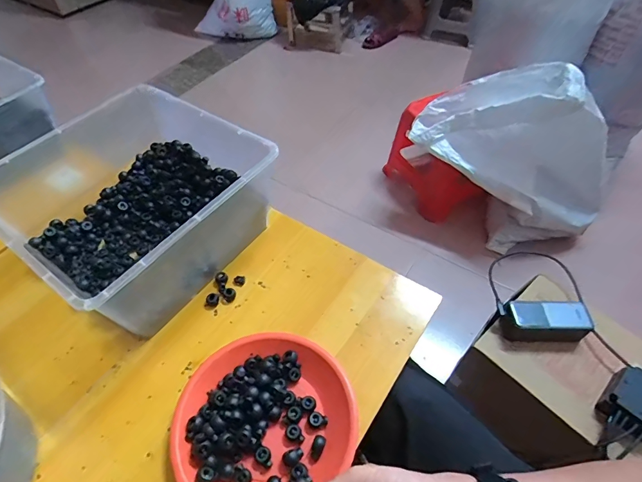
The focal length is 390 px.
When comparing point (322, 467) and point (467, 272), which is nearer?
point (322, 467)

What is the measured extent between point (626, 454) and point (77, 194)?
95.6 cm

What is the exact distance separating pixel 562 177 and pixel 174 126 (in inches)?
37.59

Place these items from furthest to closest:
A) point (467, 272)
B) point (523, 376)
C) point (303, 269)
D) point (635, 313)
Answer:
point (635, 313)
point (467, 272)
point (523, 376)
point (303, 269)

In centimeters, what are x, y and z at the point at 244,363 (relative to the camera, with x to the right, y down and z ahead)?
(-9.3, 14.8, 47.4)

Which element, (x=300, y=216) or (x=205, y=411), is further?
(x=300, y=216)

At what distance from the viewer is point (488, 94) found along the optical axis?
938 millimetres

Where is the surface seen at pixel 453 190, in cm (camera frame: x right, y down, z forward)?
(38.6, -14.8, 115.0)

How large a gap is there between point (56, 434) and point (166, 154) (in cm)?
40.5

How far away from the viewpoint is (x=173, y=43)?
6.326 feet

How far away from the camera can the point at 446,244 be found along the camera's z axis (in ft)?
4.164

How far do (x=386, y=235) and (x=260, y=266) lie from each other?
68.8 centimetres

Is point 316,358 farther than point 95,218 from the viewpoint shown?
No

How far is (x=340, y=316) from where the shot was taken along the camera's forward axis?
529 millimetres

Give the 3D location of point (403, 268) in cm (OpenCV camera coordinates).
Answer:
(24.8, 8.4, 118.6)

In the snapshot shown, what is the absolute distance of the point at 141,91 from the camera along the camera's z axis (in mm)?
602

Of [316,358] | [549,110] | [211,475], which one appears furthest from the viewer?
[549,110]

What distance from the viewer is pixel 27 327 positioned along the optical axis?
1.680 feet

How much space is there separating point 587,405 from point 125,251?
74.3 cm

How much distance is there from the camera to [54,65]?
7.393 ft

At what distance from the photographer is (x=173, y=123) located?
0.614 m

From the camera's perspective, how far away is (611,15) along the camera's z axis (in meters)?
0.927

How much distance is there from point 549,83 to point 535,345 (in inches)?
22.01
